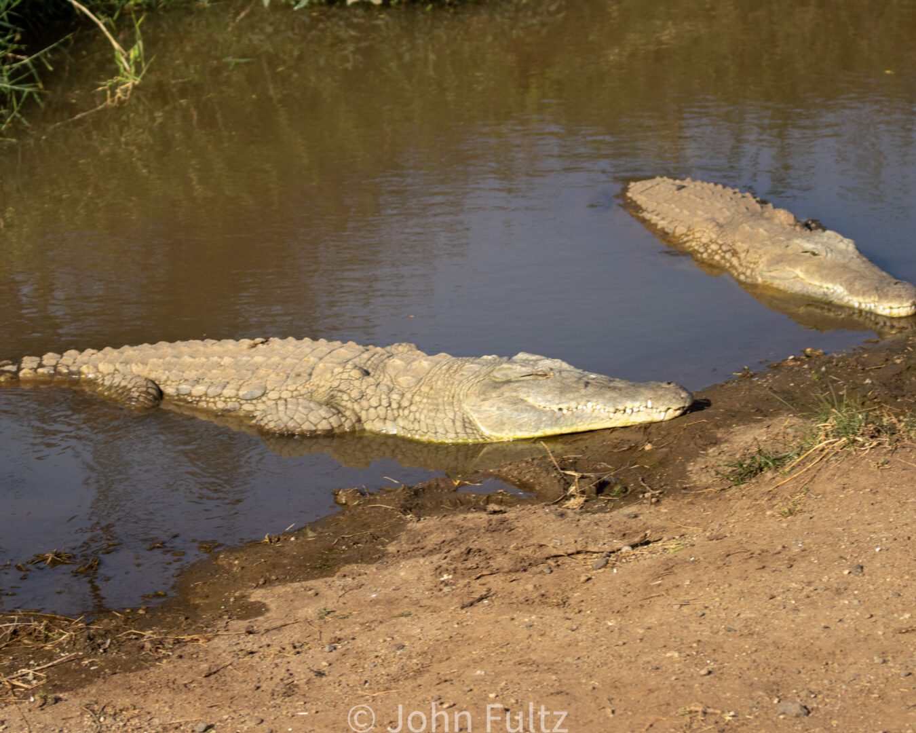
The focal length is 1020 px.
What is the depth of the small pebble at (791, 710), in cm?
337.1
